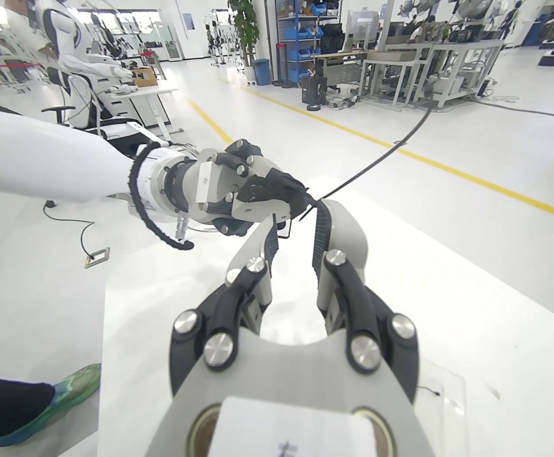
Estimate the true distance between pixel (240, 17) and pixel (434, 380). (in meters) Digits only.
6.093
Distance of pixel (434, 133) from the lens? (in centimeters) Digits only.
244.5
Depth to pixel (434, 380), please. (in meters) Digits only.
0.252
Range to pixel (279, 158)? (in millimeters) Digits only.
2185
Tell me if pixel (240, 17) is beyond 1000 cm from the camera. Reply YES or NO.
NO.
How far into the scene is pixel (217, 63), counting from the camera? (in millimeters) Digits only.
5402
